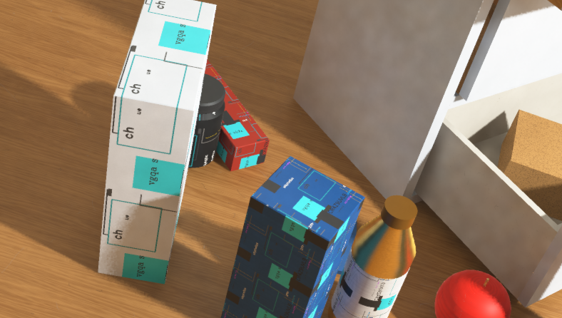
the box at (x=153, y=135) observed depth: 743 mm
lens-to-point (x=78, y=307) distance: 833 mm
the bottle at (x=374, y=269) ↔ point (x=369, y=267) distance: 6 mm
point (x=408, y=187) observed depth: 992 mm
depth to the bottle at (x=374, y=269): 799 mm
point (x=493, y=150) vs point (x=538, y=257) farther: point (x=493, y=150)
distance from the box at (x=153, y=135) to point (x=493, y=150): 513 mm
